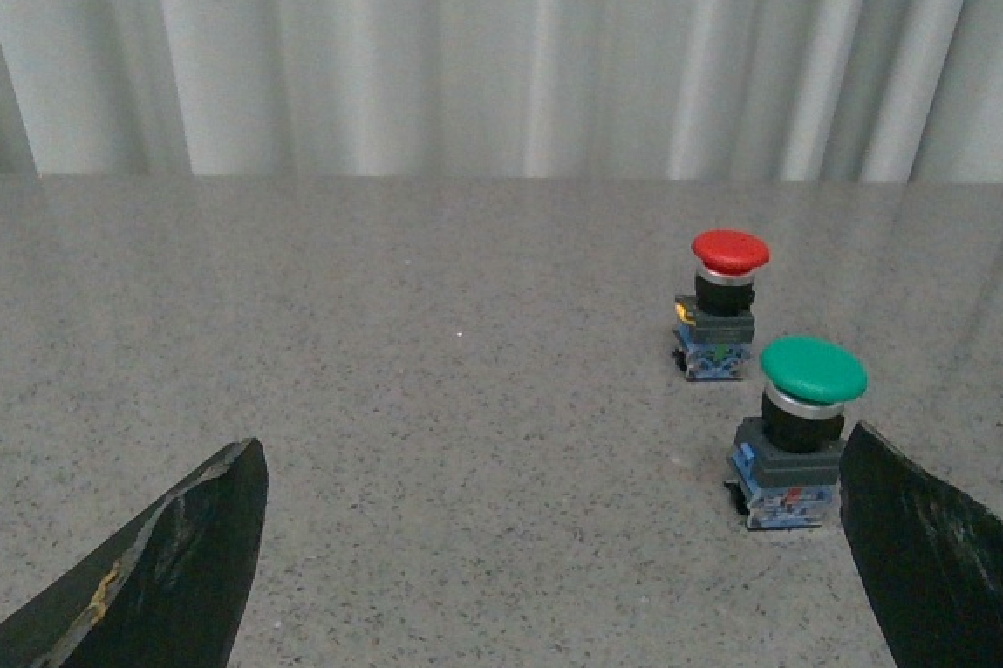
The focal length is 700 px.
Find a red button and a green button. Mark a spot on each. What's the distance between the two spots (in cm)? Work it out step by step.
Red button: at (731, 253), depth ≈ 34.6 cm
Green button: at (810, 368), depth ≈ 26.0 cm
Difference across the image ≈ 5.0 cm
Depth difference = 34.6 - 26.0 = 8.6 cm
Total distance = sqrt(difference across the image^2 + depth difference^2) = sqrt(5.0^2 + 8.6^2) = 9.9 cm
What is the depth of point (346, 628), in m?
0.246
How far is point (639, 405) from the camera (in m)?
0.358
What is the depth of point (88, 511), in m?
0.293
